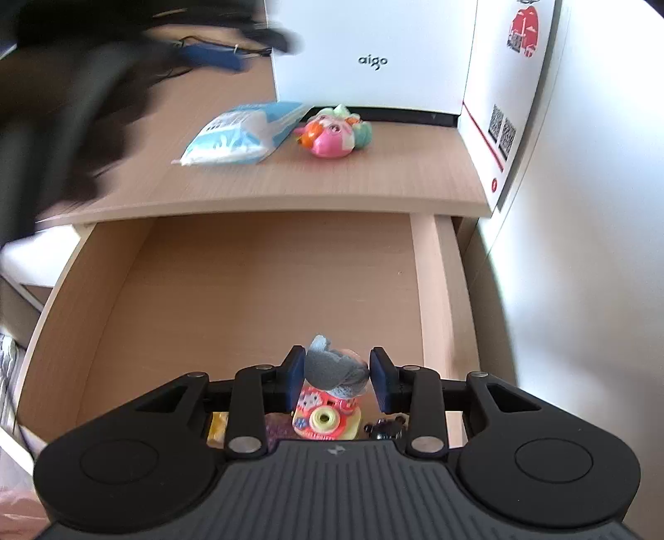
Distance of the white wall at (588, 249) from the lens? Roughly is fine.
About 12 centimetres
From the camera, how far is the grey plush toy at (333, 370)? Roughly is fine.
About 12 centimetres
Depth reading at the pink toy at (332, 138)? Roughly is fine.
About 25 centimetres
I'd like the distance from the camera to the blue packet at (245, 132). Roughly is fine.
About 24 centimetres
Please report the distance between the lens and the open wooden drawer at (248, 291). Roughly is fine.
About 32 centimetres
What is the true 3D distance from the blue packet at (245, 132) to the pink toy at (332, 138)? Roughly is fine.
About 8 centimetres
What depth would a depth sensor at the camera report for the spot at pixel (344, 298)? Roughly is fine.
About 31 centimetres
